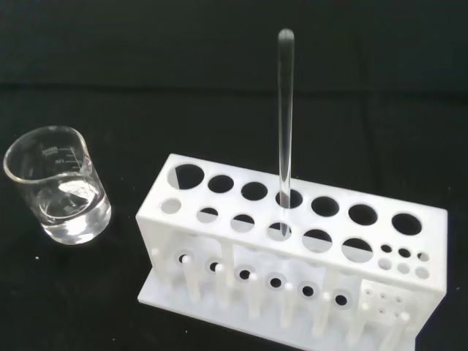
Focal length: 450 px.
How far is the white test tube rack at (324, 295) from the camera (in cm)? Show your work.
Real size: about 22.5 cm
Edge pixels: (141, 232), (444, 294)
Size in the image = sqrt((444 - 141)^2 + (294 - 232)^2) = 309 px
Depth = focal length * real size / size in the image = 450 * 22.5 / 309 = 32.8 cm
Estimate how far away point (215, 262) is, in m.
0.415
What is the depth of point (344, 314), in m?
0.370
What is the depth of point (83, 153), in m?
0.380
